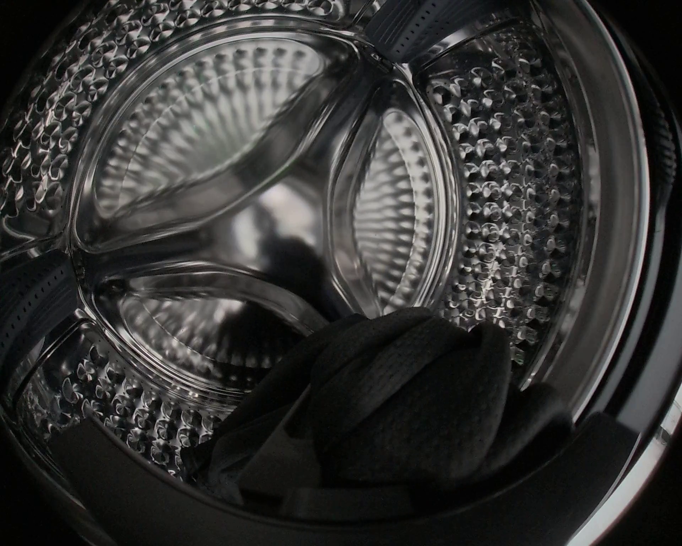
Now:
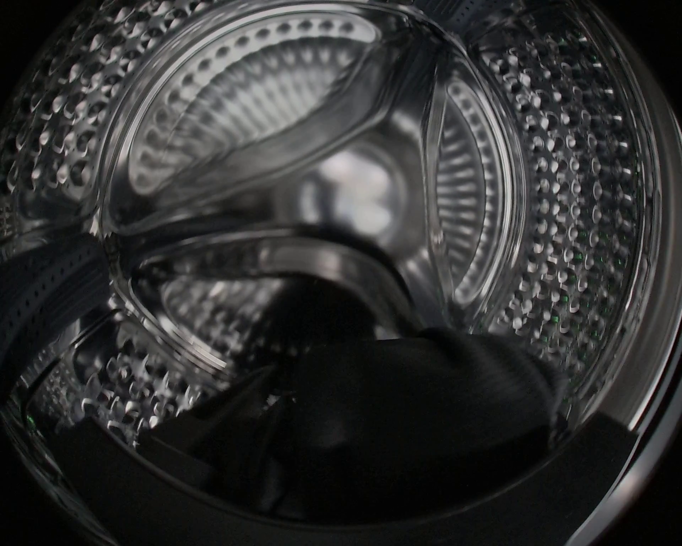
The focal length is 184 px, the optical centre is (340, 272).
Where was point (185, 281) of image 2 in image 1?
[140, 297]
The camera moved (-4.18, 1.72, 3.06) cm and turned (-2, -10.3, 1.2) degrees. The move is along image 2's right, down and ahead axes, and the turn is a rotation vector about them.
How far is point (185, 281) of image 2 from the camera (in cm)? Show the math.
Same point in image 1: (140, 297)
Lens distortion: too large to triangulate
Depth by eye: about 13.2 cm
